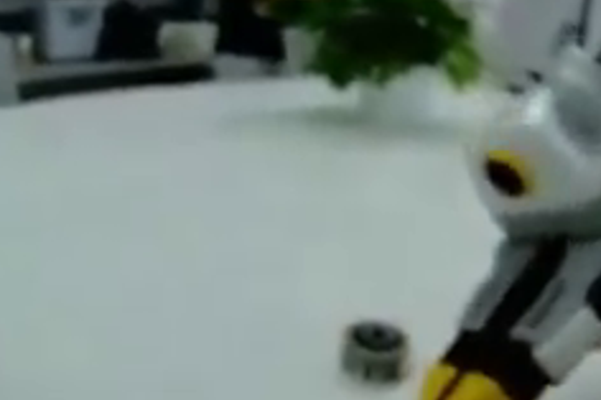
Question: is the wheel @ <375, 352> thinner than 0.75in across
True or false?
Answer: False

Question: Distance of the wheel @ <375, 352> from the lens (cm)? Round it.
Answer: 32cm

